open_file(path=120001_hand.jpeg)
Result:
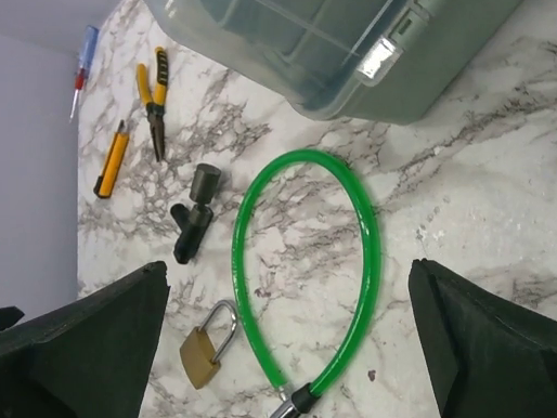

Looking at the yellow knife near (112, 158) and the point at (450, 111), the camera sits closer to the point at (450, 111).
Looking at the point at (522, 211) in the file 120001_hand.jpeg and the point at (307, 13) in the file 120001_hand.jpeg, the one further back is the point at (522, 211) in the file 120001_hand.jpeg.
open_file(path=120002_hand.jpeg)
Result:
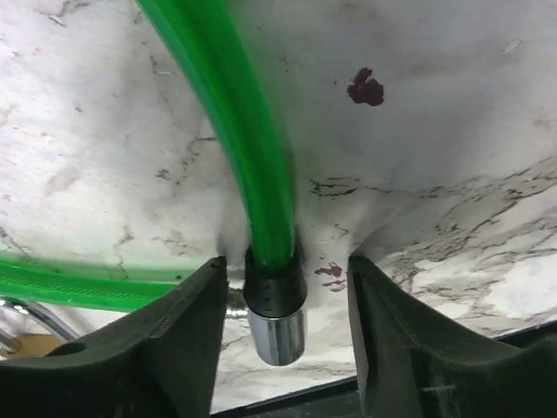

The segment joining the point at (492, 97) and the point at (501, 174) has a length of 2.6 centimeters.
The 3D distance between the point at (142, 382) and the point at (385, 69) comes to 7.5 centimeters.
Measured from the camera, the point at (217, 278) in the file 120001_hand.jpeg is 50.0 centimeters away.
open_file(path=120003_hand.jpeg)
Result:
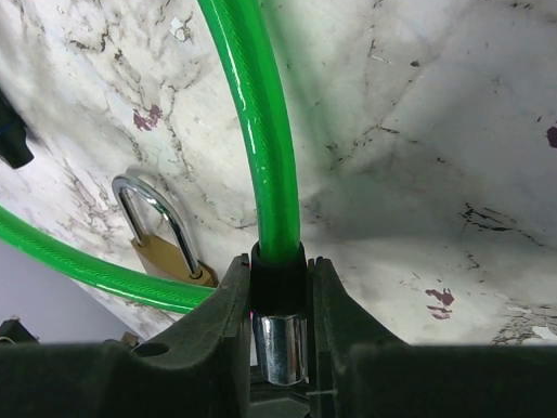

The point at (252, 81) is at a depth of 10.2 centimeters.
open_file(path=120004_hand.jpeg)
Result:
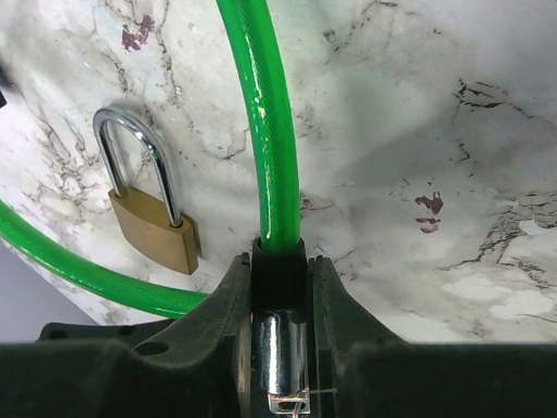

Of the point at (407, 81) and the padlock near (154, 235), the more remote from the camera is the padlock near (154, 235).
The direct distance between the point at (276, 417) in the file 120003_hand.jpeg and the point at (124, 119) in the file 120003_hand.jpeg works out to 14.8 centimeters.
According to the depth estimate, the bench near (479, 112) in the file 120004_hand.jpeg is 11.9 centimeters from the camera.
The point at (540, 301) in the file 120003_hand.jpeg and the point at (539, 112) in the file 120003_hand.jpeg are 6.5 centimeters apart.
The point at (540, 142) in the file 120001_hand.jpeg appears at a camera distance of 25.9 centimeters.
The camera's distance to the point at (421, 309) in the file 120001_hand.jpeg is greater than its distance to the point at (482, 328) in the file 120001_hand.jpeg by 5.2 centimeters.
